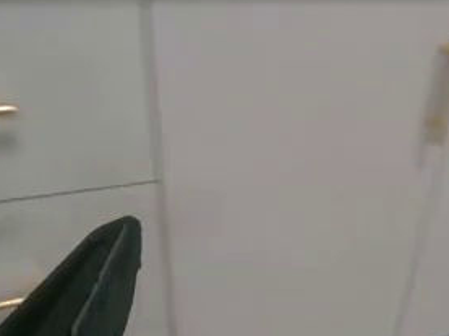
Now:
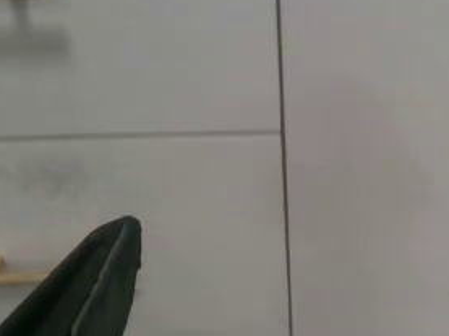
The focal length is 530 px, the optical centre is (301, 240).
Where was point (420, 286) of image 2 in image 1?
[251, 273]
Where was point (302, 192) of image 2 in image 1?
[170, 219]
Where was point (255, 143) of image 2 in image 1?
[139, 190]
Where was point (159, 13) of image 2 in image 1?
[79, 119]
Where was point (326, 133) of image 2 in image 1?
[184, 180]
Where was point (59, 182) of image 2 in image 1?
out of view
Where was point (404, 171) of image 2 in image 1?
[232, 197]
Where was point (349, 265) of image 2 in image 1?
[204, 266]
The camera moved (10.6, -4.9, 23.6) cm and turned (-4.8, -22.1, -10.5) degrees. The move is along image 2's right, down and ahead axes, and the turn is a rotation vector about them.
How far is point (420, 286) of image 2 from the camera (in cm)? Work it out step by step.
Same point in image 1: (251, 273)
Lens distortion: small
With the camera's turn undone = (251, 273) rotated by (4.8, 22.1, 10.5) degrees = (458, 238)
Disparity in y = 238 − 286 = -48 px
Pixels from centre = 238 − 240 = -2 px
Depth = (focal length × move down − pixels from centre × move ahead) / disparity = (530 × (-4.9) − (-2) × 23.6) / (-48) = (-2597 − (-47.2)) / (-48) = -2549.8 / (-48) = 53.1 cm
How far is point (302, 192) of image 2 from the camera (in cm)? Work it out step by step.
Same point in image 1: (170, 219)
Lens distortion: small
With the camera's turn undone = (170, 219) rotated by (4.8, 22.1, 10.5) degrees = (386, 170)
Disparity in x = 386 − 302 = 84 px
Pixels from centre = 386 − 301 = 85 px
Depth = (focal length × move right − pixels from centre × move ahead) / disparity = (530 × 10.6 − 85 × 23.6) / 84 = (5618 − 2006) / 84 = 3612 / 84 = 43.0 cm
